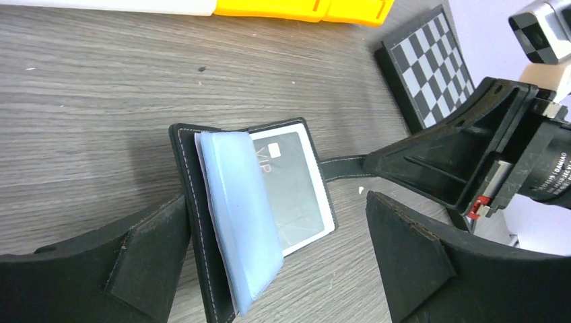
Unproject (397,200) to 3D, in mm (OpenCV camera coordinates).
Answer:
(137, 46, 354)

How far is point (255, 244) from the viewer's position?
138mm

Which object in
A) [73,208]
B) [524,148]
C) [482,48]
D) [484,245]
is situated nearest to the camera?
[484,245]

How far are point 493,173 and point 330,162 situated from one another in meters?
0.120

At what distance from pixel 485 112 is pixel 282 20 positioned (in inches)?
7.54

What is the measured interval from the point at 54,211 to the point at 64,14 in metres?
0.109

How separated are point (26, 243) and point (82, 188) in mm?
33

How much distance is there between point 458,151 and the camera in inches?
8.75

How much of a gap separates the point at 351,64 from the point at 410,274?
0.294 metres

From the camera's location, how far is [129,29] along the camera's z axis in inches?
7.17

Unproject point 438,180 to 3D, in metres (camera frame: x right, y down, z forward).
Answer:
(0.123, 0.015, 0.233)

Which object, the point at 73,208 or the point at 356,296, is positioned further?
the point at 356,296

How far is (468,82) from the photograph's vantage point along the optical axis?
580mm

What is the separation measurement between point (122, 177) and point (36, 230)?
44mm

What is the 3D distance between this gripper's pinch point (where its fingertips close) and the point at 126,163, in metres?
0.092

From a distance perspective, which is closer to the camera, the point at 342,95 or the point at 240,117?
the point at 240,117

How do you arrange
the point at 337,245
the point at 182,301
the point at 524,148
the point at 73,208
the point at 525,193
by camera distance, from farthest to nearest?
the point at 337,245 > the point at 525,193 > the point at 524,148 > the point at 182,301 > the point at 73,208

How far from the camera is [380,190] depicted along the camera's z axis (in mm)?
331

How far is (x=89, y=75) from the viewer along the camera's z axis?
16.3 centimetres

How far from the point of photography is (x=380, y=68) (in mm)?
390

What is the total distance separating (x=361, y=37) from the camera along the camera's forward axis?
0.375 m

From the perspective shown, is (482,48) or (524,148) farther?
(482,48)

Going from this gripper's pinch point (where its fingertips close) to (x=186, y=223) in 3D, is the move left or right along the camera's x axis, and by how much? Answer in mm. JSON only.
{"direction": "left", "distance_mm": 43}

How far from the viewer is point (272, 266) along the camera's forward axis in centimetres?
14.3

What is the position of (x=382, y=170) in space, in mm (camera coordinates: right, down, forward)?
(82, 7, 244)

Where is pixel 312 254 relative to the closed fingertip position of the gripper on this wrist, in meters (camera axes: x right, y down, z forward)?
(0.026, 0.060, 0.096)

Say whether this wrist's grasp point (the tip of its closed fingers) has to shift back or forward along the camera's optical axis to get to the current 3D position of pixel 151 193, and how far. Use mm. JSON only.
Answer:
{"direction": "forward", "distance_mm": 23}
